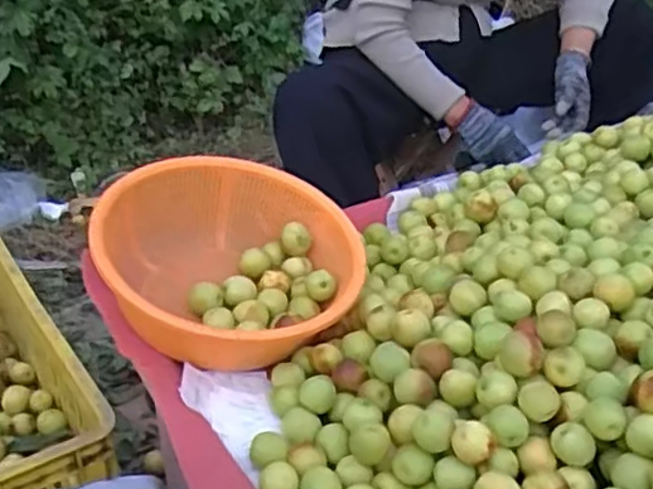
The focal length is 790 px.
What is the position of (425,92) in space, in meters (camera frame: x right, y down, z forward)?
(0.169, -0.259, 1.349)

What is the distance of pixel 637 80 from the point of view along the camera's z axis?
1578mm

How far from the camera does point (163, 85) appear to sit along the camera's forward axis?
208.7cm

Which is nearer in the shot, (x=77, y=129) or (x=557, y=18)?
(x=557, y=18)

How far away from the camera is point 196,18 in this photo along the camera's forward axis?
6.813 feet

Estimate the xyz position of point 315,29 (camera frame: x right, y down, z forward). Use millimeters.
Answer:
(-30, -600, 2208)

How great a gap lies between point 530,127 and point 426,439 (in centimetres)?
108.8

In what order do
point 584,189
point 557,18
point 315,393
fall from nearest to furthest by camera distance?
point 315,393 → point 584,189 → point 557,18

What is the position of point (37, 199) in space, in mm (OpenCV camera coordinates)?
(-654, -101, 1792)

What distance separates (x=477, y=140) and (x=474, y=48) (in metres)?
0.227

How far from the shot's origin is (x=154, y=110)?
2114 millimetres

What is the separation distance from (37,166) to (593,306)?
166.4cm

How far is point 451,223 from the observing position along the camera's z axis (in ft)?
3.064

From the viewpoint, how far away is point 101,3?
77.63 inches

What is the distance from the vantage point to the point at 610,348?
2.223ft

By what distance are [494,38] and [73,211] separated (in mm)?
992

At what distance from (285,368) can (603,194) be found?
450 mm

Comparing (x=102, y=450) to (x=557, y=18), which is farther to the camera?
(x=557, y=18)

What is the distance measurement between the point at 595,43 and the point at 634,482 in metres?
1.123

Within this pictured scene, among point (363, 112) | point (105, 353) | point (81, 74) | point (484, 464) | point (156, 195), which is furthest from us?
point (81, 74)

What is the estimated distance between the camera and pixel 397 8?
133.1 centimetres

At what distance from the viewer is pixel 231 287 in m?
0.808

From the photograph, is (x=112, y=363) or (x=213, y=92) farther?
(x=213, y=92)
